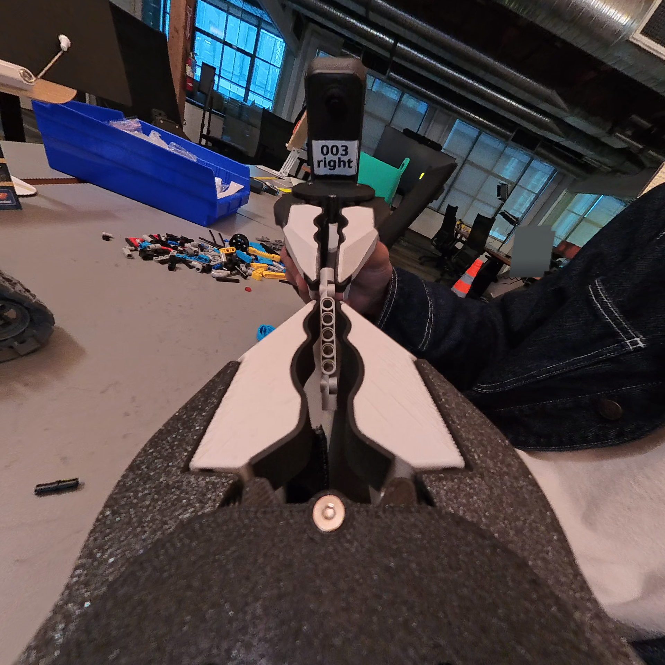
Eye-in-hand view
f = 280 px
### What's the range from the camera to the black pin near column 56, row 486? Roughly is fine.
14 cm.

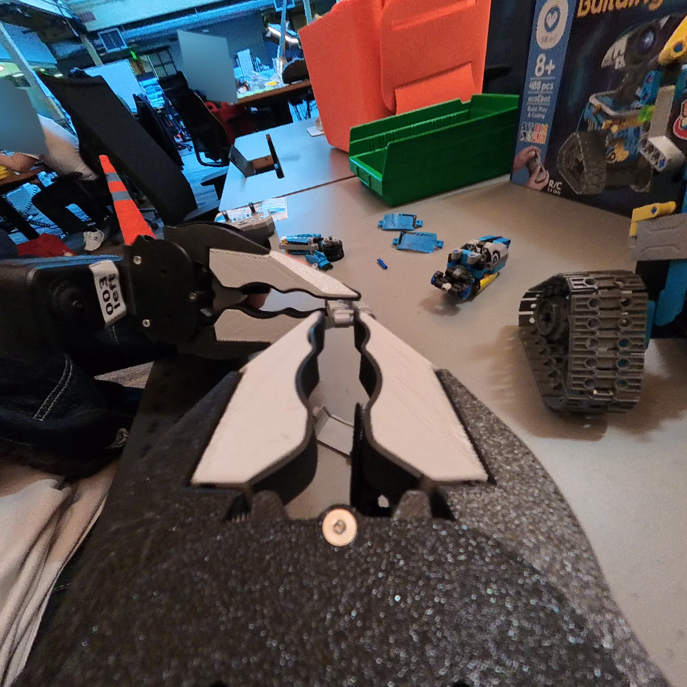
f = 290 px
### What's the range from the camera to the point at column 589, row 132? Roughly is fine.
36 cm.

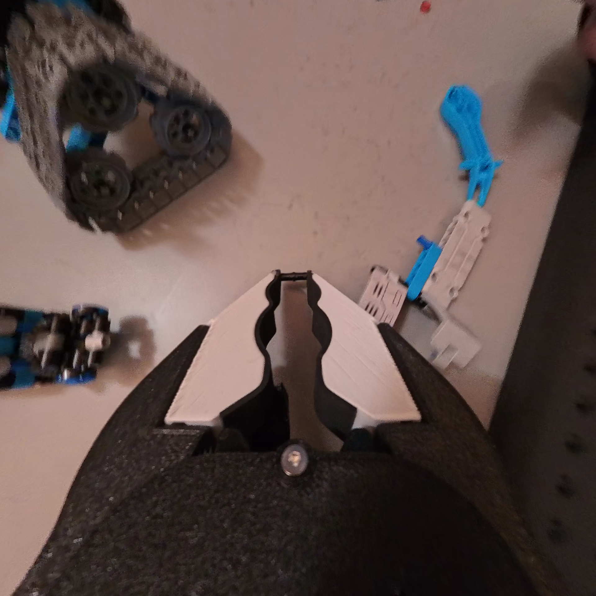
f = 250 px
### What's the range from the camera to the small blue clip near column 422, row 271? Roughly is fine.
15 cm.

